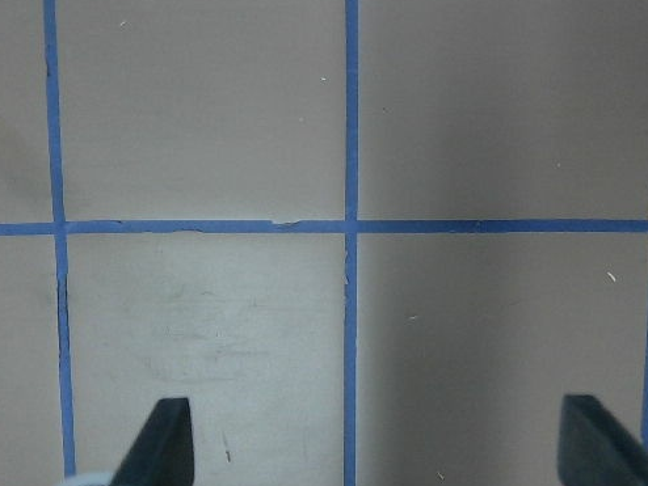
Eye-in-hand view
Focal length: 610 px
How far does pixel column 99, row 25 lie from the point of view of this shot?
I'd say 49.3cm.
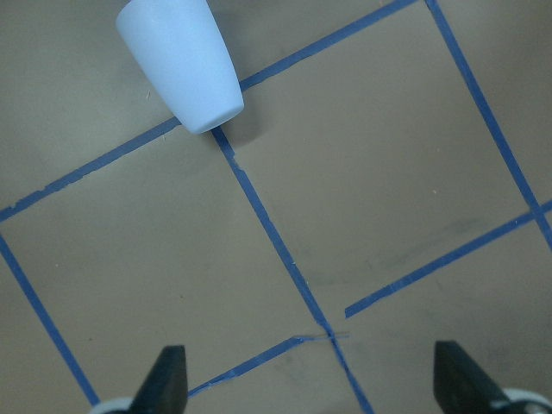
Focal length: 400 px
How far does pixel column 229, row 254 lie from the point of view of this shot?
I'd say 39.2cm.
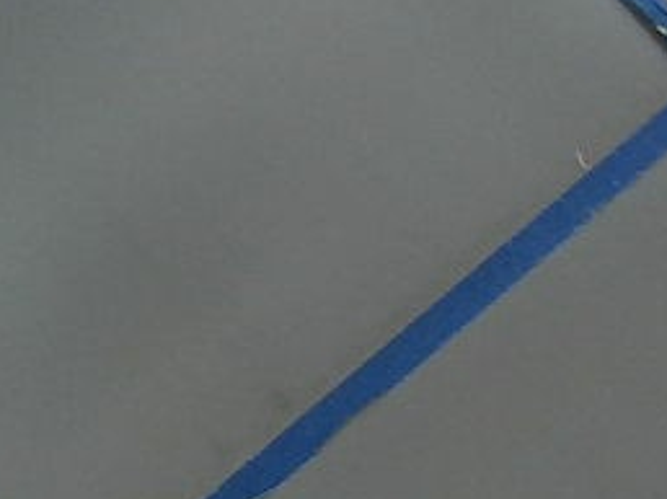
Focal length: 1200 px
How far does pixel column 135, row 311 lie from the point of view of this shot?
I'd say 31.5cm.
